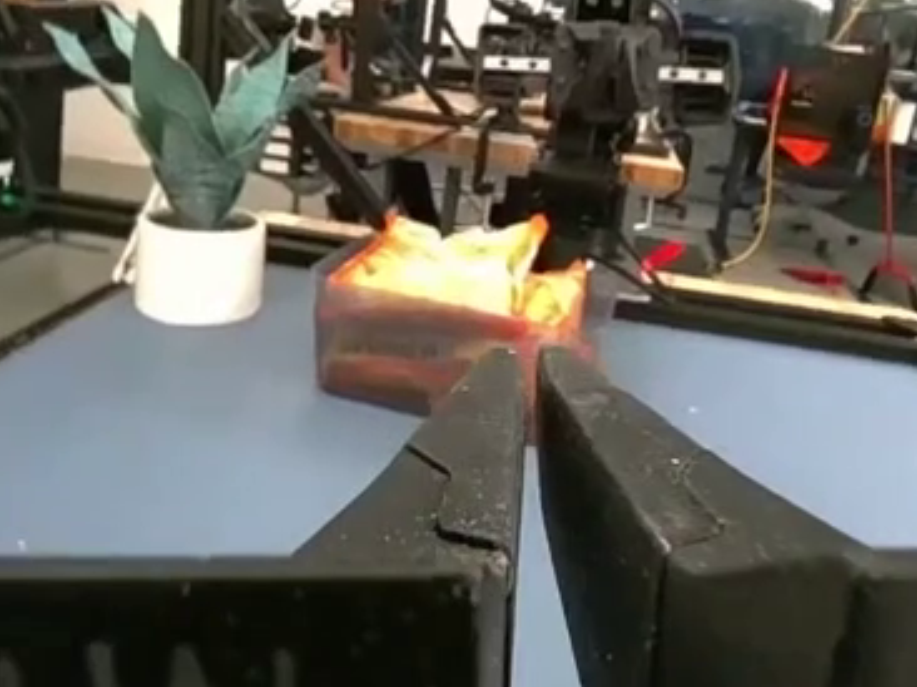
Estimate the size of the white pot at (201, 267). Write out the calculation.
Physical size ~ 9.2 cm
Edges: (136, 269), (261, 269)
Size in pixels = 261 - 136 = 125 px
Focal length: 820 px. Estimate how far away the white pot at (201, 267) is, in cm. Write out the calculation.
Distance = focal length * physical size / size in pixels = 820 * 9.2 / 125 = 60.4 cm
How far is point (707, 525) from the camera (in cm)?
6.2
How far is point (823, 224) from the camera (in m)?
4.80
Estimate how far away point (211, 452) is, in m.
0.45
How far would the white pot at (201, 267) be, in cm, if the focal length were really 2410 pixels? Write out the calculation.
Distance = focal length * physical size / size in pixels = 2410 * 9.2 / 125 = 177.4 cm
